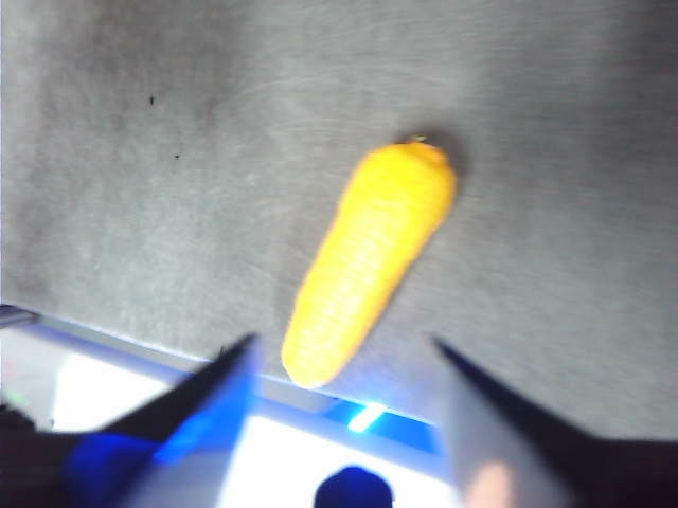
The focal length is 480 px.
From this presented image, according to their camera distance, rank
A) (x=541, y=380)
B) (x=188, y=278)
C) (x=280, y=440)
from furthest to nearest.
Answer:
(x=188, y=278), (x=541, y=380), (x=280, y=440)

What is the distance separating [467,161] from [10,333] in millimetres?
354

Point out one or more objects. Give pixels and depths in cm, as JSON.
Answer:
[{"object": "corn", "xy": [372, 262], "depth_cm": 21.9}, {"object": "dark grey counter", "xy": [139, 189], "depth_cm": 30.5}]

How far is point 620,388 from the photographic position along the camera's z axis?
0.697 feet

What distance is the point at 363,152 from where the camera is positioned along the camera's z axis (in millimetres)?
247

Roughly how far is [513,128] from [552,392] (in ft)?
0.41

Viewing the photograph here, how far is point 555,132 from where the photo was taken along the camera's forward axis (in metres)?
0.21

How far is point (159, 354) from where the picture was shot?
315mm

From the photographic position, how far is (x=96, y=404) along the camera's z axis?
33.6 centimetres

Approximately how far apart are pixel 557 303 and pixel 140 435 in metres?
0.20

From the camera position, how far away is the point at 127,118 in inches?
11.93

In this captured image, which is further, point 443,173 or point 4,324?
point 4,324

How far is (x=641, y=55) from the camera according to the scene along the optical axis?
19.9cm

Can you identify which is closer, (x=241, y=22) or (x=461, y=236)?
(x=461, y=236)

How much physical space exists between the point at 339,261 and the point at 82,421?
0.819 ft

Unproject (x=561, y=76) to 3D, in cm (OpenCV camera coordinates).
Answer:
(9.4, -7.7, 21.0)

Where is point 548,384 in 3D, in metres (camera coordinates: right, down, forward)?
(0.093, 0.062, 0.223)

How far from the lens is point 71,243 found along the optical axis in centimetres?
33.2
